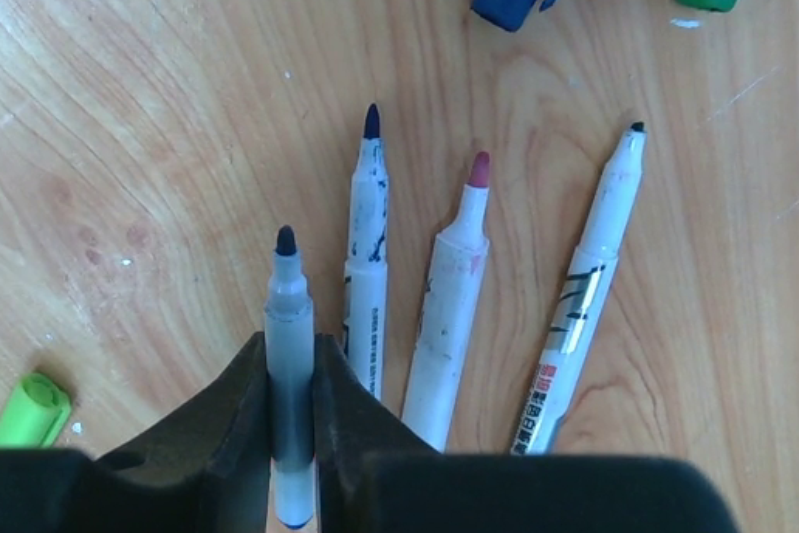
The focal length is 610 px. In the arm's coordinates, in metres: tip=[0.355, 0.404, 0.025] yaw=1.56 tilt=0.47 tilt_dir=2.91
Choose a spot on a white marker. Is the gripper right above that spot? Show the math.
White marker: pixel (288, 312)
Going straight down, the gripper lands at: (294, 349)
Error right in the picture ≈ -0.002 m
Error up in the picture ≈ 0.029 m
Picture right, in the arm's axes = (cos(yaw), sin(yaw)) = (cos(1.56), sin(1.56)) = (0.011, 1.000)
Picture up, in the arm's axes = (-sin(yaw), cos(yaw)) = (-1.000, 0.011)
Move = error right * picture right + error up * picture up = -0.002 * (0.011, 1.000) + 0.029 * (-1.000, 0.011) = (-0.029, -0.002) m
Goal = tip + move = (0.355, 0.404) + (-0.029, -0.002) = (0.326, 0.402) m
Distance to move = sqrt((-0.029)^2 + (-0.002)^2) = 0.029 m
Lined up (within 0.02 m)? 0.029 >= 0.02, so no
